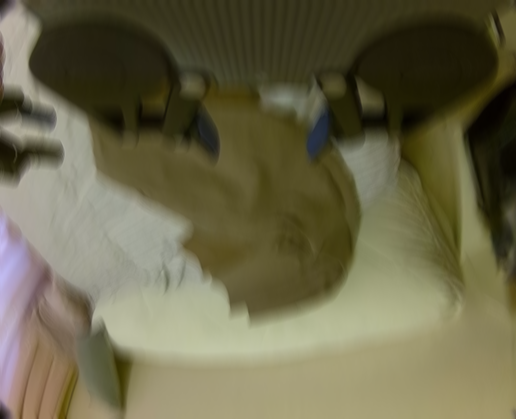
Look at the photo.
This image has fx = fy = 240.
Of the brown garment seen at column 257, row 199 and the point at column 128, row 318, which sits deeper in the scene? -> the point at column 128, row 318
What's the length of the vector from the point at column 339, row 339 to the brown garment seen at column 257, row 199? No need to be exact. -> about 12 in
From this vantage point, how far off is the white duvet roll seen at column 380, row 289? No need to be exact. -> about 13 in
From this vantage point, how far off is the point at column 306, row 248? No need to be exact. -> about 15 in
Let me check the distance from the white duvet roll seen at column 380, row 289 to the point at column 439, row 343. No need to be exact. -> about 8 in
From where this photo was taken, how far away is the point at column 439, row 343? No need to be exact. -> about 13 in
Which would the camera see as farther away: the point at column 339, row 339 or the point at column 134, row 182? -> the point at column 339, row 339
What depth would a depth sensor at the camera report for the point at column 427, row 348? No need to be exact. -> about 13 in
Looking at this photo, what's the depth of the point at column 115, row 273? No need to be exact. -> about 28 in
